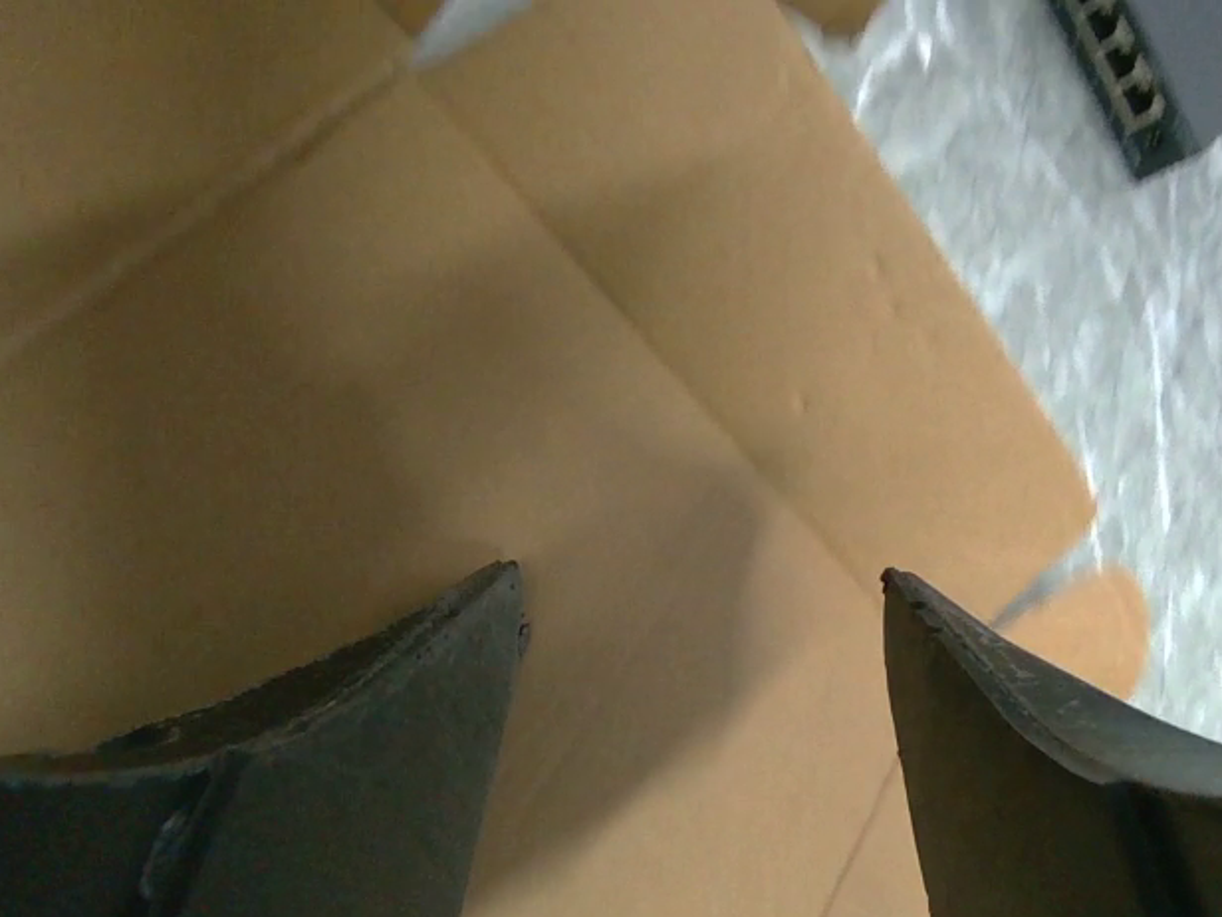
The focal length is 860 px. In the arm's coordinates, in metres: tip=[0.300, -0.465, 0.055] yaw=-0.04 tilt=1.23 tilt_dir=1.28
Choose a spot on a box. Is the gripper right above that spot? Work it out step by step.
Box: pixel (362, 326)
Where the gripper would land: (630, 597)
Gap right in the image ≈ -0.056 m
Gap up in the image ≈ 0.041 m
Image right, in the arm's axes = (cos(yaw), sin(yaw)) = (cos(-0.04), sin(-0.04)) = (0.999, -0.040)
Image up, in the arm's axes = (-sin(yaw), cos(yaw)) = (0.040, 0.999)
Move = gap right * image right + gap up * image up = -0.056 * (0.999, -0.040) + 0.041 * (0.040, 0.999) = (-0.054, 0.043) m
New position = tip + move = (0.300, -0.465) + (-0.054, 0.043) = (0.246, -0.422) m
Length of the move = sqrt((-0.054)^2 + 0.043^2) = 0.069 m
Lined up (within 0.02 m)? 0.069 >= 0.02, so no
